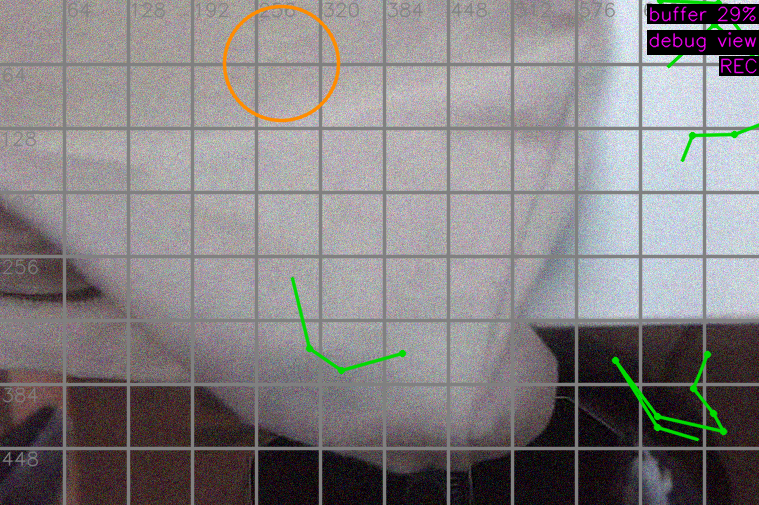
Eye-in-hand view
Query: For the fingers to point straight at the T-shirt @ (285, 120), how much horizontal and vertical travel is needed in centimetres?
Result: left 1.9 cm, up 0.3 cm
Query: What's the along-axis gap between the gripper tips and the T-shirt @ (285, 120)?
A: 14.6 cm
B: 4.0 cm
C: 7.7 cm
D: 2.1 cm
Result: C
